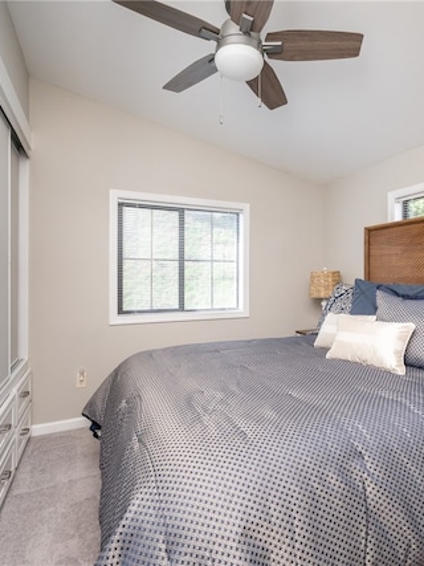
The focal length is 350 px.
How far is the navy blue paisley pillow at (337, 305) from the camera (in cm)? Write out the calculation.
Edges: (352, 285), (319, 328)
True span ≈ 43.4 cm
Apparent span = √((352 − 319)² + (328 − 285)²) = 54 px
Depth = focal length × true span / apparent span = 350 × 43.4 / 54 = 281.3 cm
